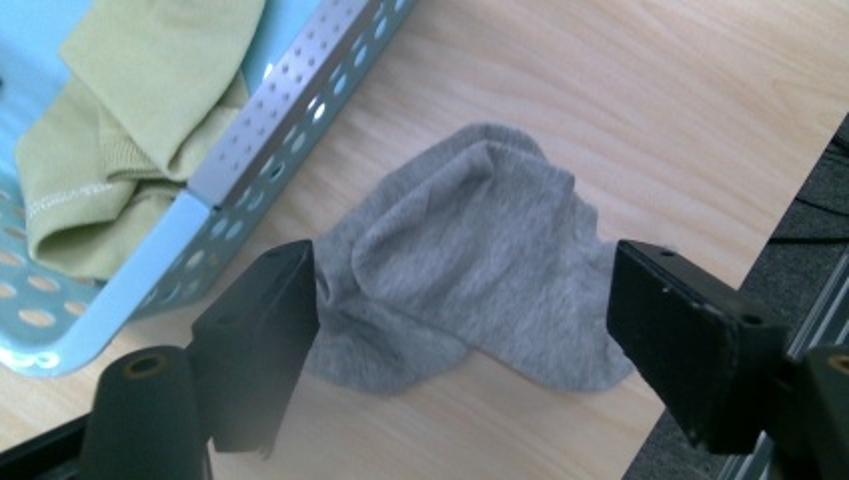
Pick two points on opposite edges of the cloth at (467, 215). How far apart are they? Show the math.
Physical size: about 9.6 cm
Opposite edges: (467, 129), (469, 347)
Size in pixels = sqrt((469 - 467)^2 + (347 - 129)^2) = 218 px
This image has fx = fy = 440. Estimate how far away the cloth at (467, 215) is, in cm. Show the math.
Depth = focal length * physical size / size in pixels = 440 * 9.6 / 218 = 19.4 cm
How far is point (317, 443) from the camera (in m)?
0.20
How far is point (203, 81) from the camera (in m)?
0.19
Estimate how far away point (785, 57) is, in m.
0.21
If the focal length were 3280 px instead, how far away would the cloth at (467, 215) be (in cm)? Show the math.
Depth = focal length * physical size / size in pixels = 3280 * 9.6 / 218 = 144.4 cm
